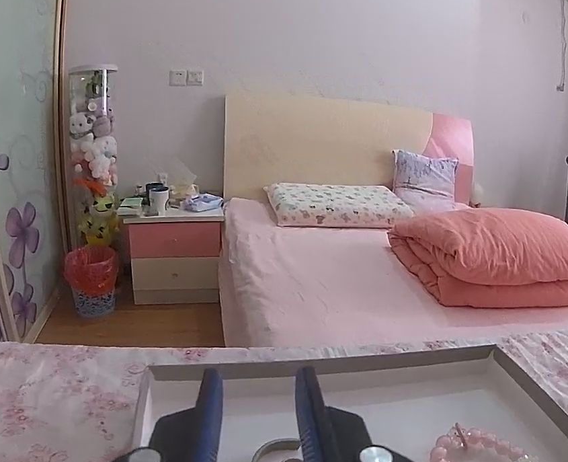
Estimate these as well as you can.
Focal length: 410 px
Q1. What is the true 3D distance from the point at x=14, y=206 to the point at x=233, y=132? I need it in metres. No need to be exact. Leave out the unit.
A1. 1.1

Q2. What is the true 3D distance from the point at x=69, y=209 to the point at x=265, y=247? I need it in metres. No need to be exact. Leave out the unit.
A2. 1.2

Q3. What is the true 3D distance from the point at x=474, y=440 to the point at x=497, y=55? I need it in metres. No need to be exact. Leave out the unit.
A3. 2.7

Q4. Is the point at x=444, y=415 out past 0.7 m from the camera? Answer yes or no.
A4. no

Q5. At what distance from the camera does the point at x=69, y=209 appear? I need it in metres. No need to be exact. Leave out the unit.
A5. 2.1

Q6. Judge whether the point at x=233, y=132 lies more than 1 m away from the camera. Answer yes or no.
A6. yes

